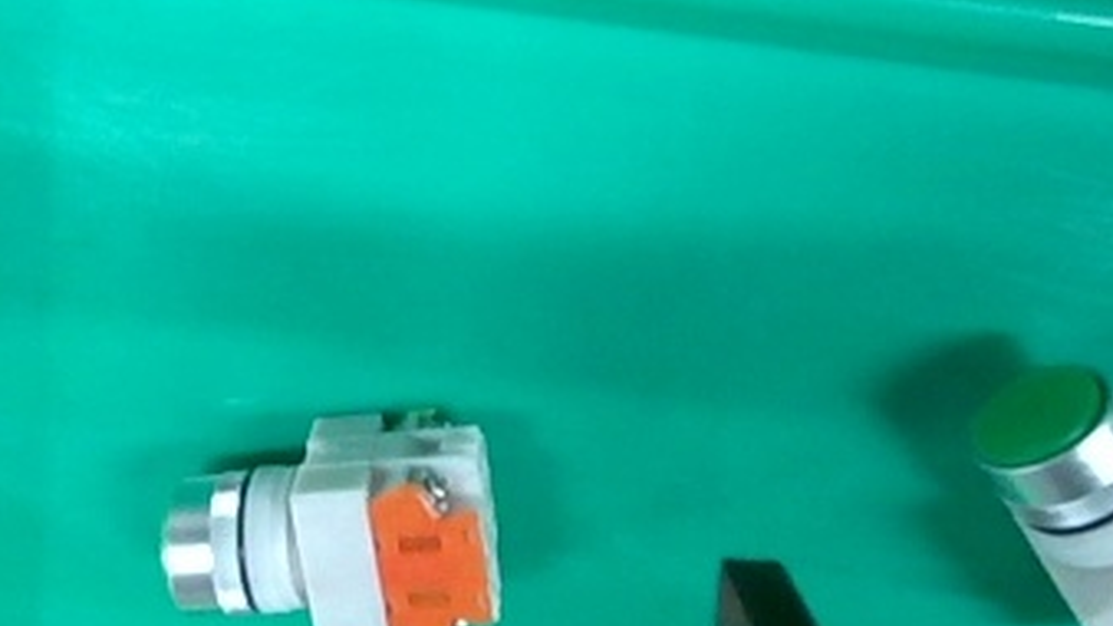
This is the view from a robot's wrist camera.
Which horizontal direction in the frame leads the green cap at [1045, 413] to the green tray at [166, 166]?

left

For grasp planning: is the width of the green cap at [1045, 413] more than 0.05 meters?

no

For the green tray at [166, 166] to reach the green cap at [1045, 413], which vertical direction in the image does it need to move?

down

